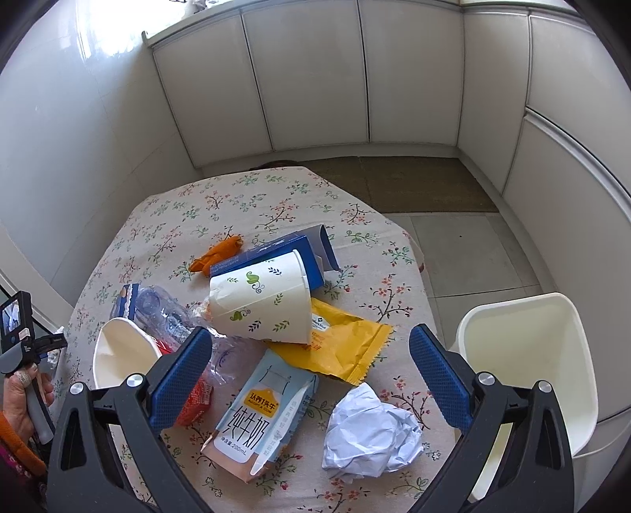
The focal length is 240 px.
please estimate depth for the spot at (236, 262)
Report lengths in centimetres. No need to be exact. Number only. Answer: 24
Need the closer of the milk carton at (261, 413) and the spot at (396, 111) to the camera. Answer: milk carton at (261, 413)
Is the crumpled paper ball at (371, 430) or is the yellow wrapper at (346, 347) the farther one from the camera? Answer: yellow wrapper
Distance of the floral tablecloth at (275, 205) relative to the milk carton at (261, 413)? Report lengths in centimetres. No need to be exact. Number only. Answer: 31
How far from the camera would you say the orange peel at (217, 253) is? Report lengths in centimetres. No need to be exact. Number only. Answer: 31
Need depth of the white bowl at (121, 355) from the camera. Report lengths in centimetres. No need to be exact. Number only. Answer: 18
